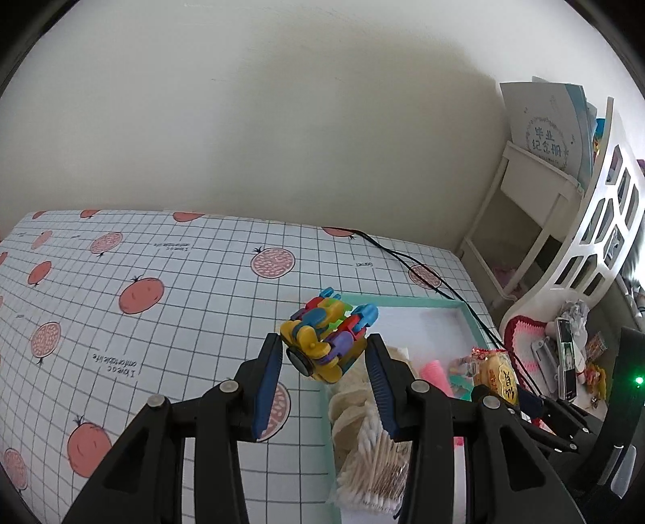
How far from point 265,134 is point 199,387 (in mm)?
432

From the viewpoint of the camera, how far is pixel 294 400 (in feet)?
0.733

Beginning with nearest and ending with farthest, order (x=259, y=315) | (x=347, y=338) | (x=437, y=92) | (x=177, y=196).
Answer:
(x=347, y=338)
(x=259, y=315)
(x=437, y=92)
(x=177, y=196)

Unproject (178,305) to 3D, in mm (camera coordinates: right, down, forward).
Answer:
(-180, 35, 275)

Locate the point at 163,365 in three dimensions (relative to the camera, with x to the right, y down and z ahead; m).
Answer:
(-0.169, 0.095, 0.214)

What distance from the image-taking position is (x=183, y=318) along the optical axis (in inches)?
10.36

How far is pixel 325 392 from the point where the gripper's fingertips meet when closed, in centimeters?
12.3

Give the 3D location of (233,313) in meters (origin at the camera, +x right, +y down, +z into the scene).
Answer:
(-0.107, 0.044, 0.285)

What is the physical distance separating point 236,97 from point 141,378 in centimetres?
46.8

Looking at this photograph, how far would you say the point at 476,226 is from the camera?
1.722 feet

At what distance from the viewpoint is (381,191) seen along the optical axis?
0.498 meters

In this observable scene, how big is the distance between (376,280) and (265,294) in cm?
17.2

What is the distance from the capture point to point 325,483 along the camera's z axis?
16.5 centimetres

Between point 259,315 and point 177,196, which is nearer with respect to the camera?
point 259,315

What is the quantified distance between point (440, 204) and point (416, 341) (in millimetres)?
365

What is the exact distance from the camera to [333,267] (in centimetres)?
38.1

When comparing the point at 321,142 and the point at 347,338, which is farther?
the point at 321,142

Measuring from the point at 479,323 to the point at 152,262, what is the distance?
0.533 meters

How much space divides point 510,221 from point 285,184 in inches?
22.76

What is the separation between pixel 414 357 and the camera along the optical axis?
0.922 feet

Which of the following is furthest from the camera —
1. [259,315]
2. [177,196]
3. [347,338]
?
[177,196]

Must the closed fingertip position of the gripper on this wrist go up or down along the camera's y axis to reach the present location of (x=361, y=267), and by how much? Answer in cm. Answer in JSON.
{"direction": "up", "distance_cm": 5.1}

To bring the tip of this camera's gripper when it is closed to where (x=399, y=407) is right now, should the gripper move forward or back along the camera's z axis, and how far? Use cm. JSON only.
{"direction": "back", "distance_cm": 6.2}

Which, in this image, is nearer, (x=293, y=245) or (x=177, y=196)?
(x=293, y=245)

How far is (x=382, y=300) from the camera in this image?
0.310 metres

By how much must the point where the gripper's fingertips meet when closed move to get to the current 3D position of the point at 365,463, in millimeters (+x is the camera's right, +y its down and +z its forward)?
(31, 98, 7)

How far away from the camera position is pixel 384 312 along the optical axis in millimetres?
319
